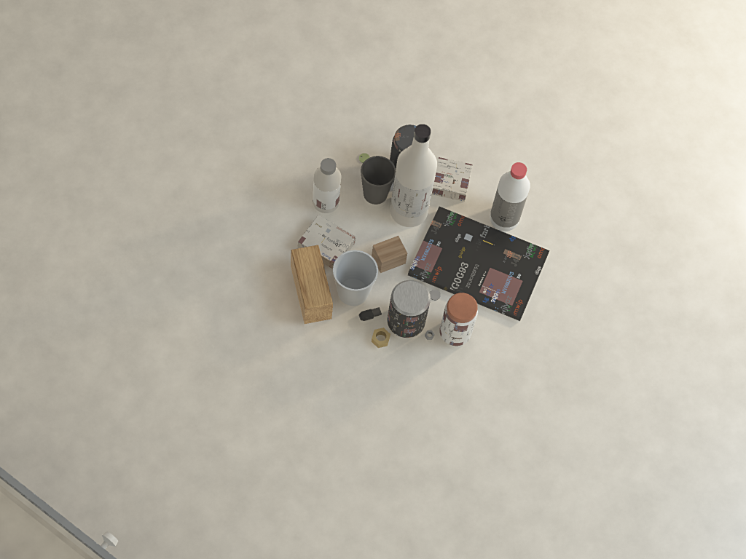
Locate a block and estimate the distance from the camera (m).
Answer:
[311, 284], 2.736 m

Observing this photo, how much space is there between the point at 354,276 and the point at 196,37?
25.59 inches

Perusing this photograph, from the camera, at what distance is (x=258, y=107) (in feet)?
9.793

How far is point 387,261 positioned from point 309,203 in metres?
0.216

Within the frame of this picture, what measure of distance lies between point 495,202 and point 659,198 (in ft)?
1.188

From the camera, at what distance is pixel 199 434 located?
2667 mm

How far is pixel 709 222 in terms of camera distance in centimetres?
293.1

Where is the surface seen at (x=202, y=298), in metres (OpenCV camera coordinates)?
(-0.329, 0.036, 2.788)

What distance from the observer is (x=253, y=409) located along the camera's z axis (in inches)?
106.10

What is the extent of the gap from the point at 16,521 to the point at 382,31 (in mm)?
1337

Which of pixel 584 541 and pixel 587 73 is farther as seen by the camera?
pixel 587 73

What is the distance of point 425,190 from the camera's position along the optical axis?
275.9cm

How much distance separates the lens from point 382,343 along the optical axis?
9.026 feet

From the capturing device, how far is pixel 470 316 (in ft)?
8.769

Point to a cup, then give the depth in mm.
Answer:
[355,276], 2816 mm

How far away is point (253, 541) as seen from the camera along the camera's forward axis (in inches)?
101.78

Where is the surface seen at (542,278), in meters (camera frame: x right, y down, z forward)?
(0.333, -0.002, 2.852)
